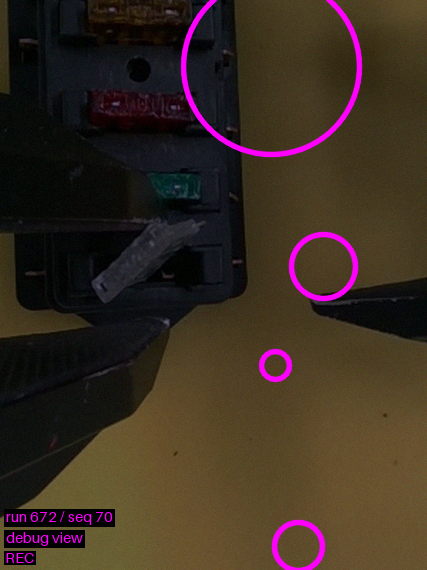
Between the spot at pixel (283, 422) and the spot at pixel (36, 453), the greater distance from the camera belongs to the spot at pixel (283, 422).
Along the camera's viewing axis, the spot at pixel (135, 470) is 13cm out.
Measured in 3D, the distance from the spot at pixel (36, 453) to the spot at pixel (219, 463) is 8cm.
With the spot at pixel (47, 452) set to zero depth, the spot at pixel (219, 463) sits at 7cm.
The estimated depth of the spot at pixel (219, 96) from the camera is 11cm.
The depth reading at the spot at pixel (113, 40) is 11cm.
